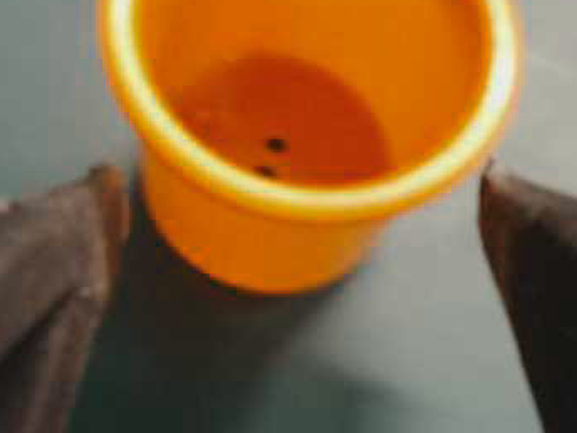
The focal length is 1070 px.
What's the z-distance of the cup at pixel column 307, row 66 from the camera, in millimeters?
That's 192 mm.
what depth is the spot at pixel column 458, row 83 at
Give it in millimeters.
Depth: 157 mm.
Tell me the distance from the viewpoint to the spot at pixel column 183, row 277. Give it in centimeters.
Its depth is about 19.4 cm.
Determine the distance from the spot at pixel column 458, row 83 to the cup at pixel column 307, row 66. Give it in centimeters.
Roughly 4.2 cm.
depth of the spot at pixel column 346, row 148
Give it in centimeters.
The depth is 19.3 cm.
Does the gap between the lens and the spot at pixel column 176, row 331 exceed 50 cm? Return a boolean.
false
